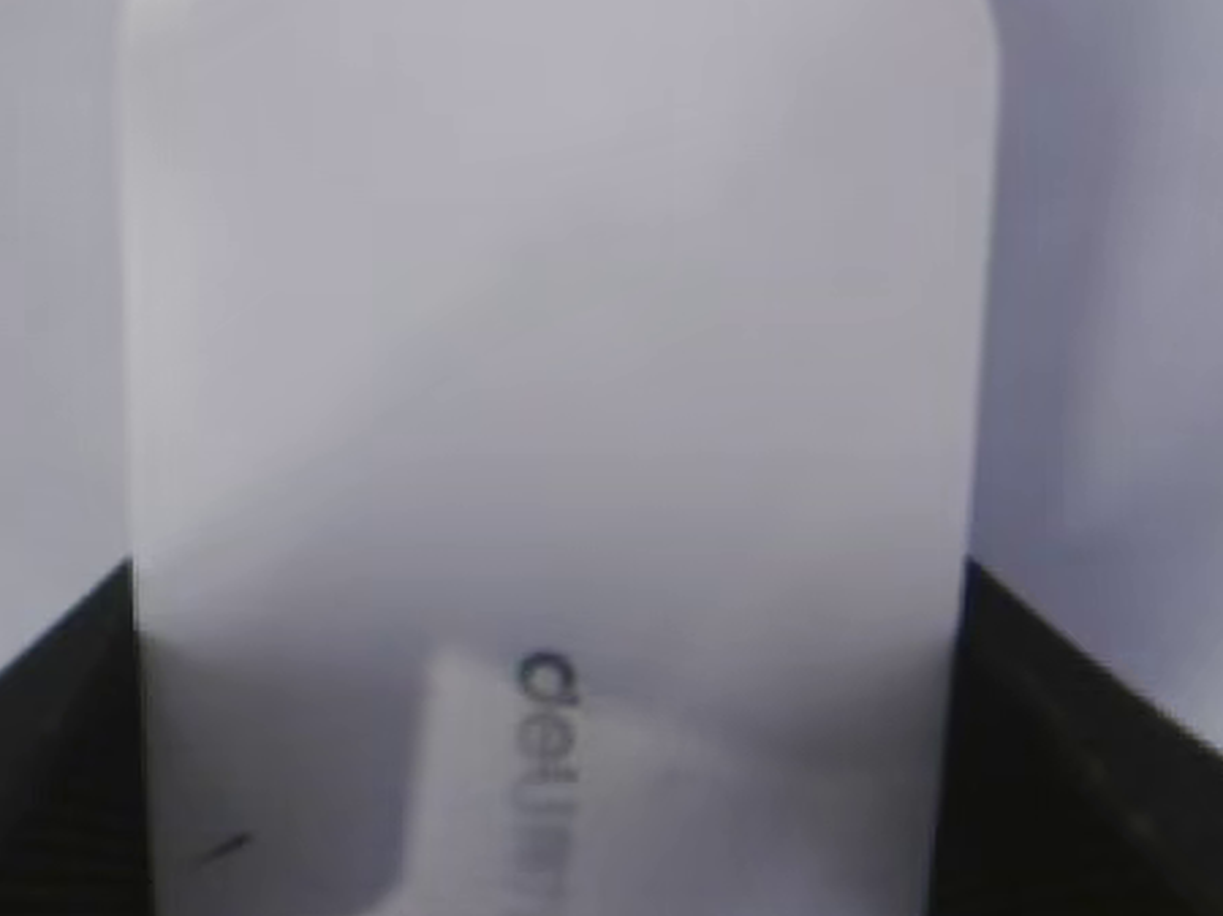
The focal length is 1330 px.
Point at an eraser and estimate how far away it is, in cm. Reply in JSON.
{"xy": [547, 284], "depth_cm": 9.3}
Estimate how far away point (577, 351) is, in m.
0.09
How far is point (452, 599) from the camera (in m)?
0.10
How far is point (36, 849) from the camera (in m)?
0.08
